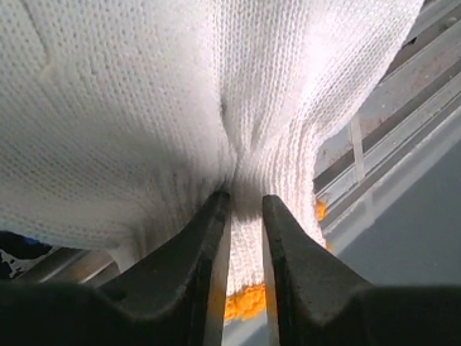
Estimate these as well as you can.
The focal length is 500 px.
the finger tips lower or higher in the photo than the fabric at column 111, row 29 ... lower
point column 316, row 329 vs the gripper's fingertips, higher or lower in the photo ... lower
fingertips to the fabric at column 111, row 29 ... 7 cm
